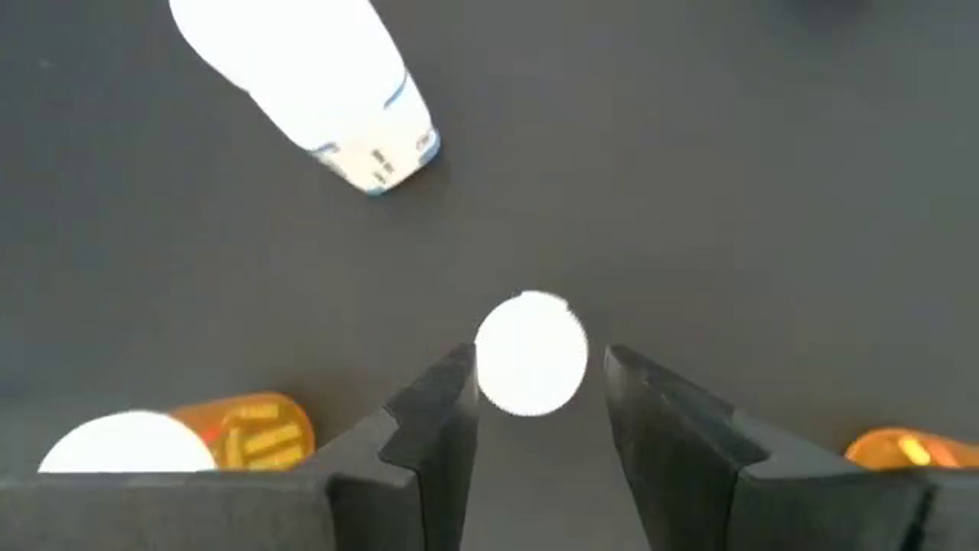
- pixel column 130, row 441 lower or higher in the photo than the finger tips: Lower
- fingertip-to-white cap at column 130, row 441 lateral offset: Left 10.4 centimetres
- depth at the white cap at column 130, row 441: 12.7 centimetres
